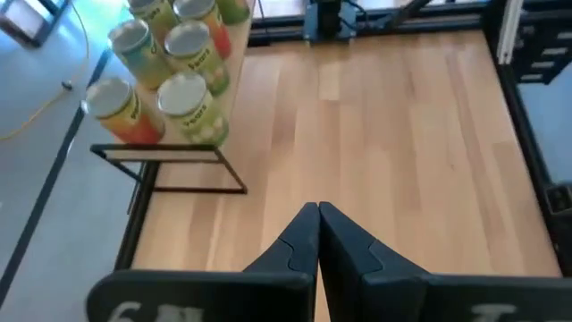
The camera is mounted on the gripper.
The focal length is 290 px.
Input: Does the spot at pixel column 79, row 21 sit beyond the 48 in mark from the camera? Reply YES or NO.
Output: YES.
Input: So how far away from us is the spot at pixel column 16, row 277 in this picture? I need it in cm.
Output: Around 144.1 cm.
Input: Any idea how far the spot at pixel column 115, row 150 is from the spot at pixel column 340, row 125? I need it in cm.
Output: Around 41.2 cm.
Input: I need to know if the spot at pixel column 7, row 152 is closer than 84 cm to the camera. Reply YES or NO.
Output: NO.
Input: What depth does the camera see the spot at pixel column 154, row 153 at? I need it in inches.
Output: Around 16.8 in.
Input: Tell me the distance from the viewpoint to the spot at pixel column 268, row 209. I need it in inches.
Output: Around 21.5 in.
